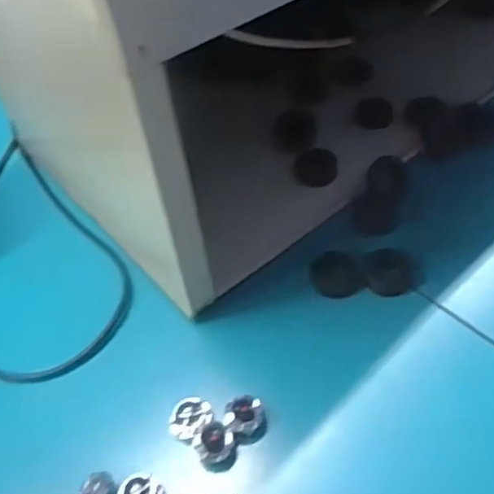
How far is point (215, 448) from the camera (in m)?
0.382
